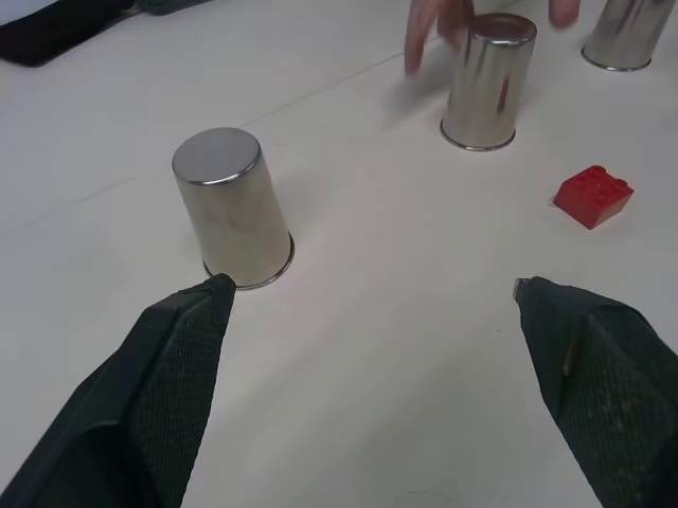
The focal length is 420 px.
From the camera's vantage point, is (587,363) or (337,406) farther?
(337,406)

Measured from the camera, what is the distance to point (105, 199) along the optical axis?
306 mm

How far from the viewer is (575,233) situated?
26.0cm

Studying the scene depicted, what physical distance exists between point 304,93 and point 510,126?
0.581ft

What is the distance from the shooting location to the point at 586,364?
72 millimetres

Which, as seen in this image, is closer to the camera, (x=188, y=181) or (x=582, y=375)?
(x=582, y=375)

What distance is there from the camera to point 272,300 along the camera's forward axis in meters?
0.246

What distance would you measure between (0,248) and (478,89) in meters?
0.345

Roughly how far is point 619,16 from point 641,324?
39.4 cm

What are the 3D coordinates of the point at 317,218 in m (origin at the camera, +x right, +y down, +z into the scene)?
(-0.015, -0.025, 0.282)

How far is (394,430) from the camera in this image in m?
0.186

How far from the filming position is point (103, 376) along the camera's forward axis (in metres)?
0.062

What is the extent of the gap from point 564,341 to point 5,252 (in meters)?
0.337

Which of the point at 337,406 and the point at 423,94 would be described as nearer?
the point at 337,406

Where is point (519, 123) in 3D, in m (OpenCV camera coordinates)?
(0.144, -0.106, 0.330)

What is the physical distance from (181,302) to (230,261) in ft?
0.524

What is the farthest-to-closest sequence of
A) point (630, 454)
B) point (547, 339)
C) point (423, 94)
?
point (423, 94), point (547, 339), point (630, 454)

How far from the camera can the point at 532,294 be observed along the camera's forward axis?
9.3 centimetres

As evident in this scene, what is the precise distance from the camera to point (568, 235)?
25.9 cm

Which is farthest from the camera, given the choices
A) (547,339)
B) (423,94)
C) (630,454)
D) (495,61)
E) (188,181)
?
(423,94)

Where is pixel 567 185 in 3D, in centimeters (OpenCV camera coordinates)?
(14.4, -4.4, 26.1)

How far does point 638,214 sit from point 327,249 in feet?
0.659

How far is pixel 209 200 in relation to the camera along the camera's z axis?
204mm
